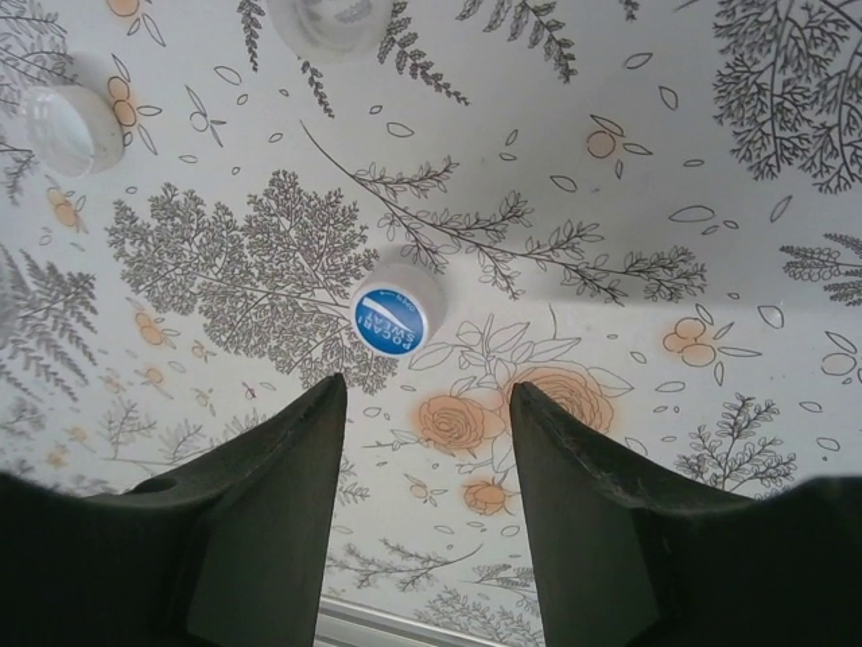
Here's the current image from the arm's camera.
The blue-topped cap @ (391, 310) is where the white cap @ (73, 128) has to end up. Which way does it move, left or right?
Answer:
Right.
Does moving the gripper forward 40 mm result in the fingertips stopping short of the white cap @ (73, 128)? True or false?
Answer:
True.
Using the white cap @ (73, 128) as the origin, is the blue-topped cap @ (391, 310) up or down along the image's vertical axis?
Answer:
Down.
